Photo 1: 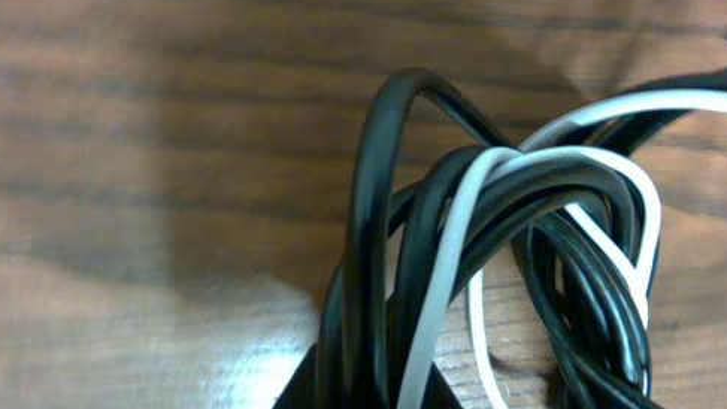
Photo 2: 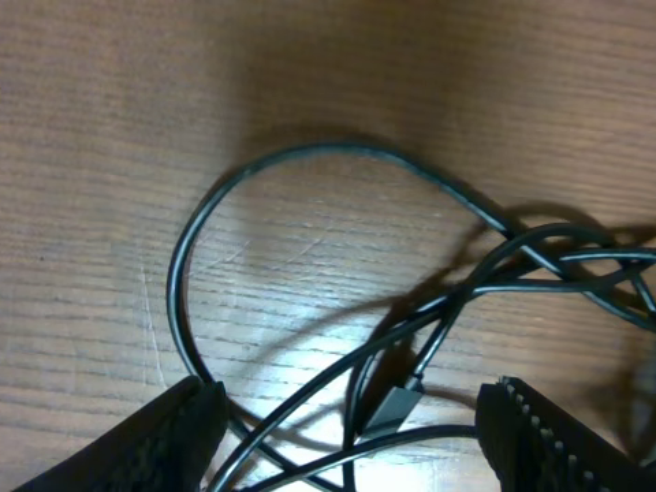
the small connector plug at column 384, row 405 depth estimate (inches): 6.4
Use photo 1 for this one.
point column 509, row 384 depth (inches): 5.0
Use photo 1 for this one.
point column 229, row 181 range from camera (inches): 4.4
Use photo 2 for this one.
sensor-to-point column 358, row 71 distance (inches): 5.7
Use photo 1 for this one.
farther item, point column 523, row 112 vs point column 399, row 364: point column 523, row 112
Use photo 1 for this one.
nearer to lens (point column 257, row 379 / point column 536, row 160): point column 536, row 160
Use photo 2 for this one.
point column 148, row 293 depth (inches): 6.3
